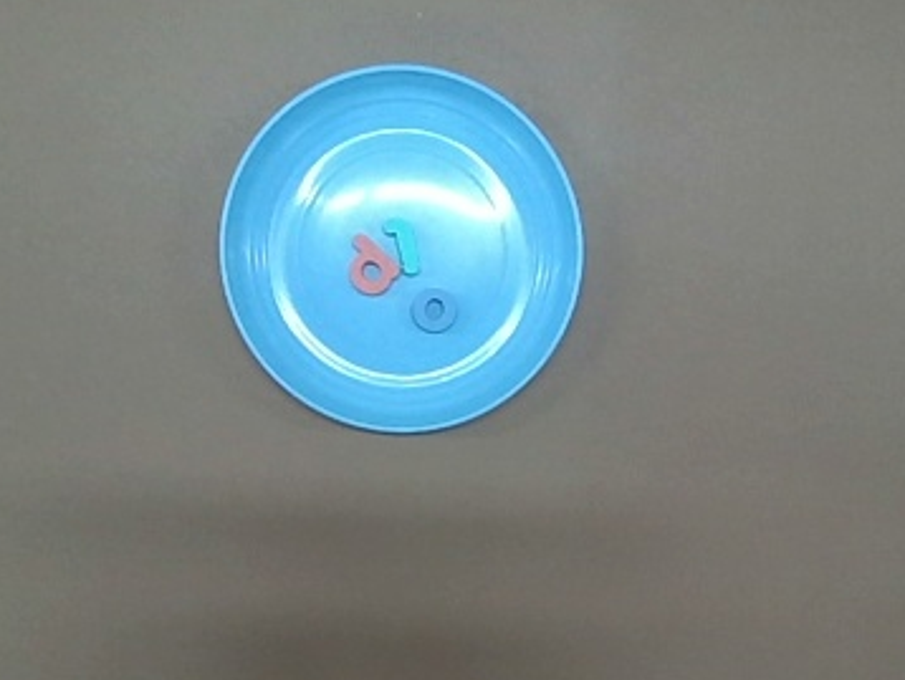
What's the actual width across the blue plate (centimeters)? 19.8 cm
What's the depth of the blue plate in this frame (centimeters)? 55.2 cm
